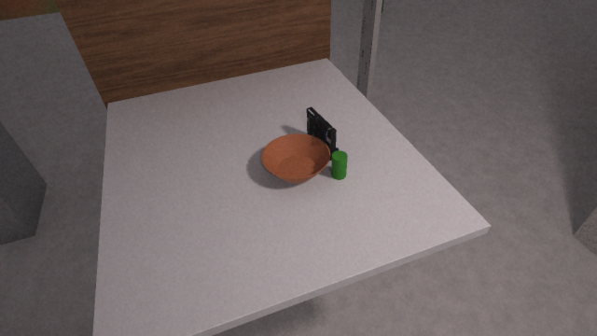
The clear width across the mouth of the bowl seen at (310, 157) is 16.1 cm.
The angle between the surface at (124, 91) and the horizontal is 90°.
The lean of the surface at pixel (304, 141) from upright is 34°.
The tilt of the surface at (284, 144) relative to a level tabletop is 56°.
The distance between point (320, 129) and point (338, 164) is 12.1 cm.
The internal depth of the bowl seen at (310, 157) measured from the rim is 4.5 cm.
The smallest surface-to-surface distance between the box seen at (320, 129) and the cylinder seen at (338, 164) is 3.6 cm.
